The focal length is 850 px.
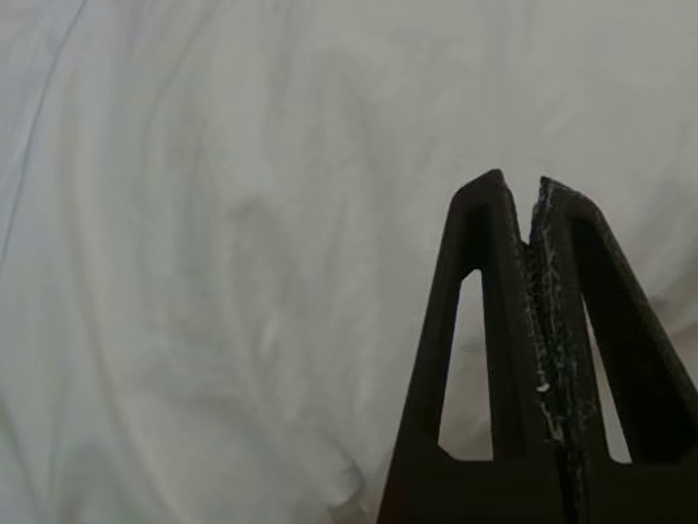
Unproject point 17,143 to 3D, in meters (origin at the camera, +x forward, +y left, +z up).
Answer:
(0.340, 0.123, 0.045)

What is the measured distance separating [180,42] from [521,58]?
0.419ft

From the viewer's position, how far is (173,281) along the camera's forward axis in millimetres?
298

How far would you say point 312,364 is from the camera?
0.945 feet

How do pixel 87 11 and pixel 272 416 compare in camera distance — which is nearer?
pixel 272 416

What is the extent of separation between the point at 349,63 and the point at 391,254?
0.070 meters

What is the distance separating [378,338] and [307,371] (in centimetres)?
2.6

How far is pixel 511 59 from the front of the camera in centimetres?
29.4

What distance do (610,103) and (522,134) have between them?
0.033 m

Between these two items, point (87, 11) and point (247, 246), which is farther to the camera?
point (87, 11)

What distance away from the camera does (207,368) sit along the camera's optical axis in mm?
291

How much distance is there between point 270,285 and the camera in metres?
0.293

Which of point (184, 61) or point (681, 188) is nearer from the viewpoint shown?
point (681, 188)

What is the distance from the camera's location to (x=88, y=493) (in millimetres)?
286

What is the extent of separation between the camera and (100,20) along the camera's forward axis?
0.351 meters

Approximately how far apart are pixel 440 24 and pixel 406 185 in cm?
6.2

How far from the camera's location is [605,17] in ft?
0.970

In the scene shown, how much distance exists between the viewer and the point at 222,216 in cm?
29.7

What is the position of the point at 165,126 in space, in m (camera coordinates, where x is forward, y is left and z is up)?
(0.315, 0.064, 0.048)

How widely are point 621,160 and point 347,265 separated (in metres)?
0.100

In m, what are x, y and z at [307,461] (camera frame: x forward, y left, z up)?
(0.290, 0.012, -0.067)
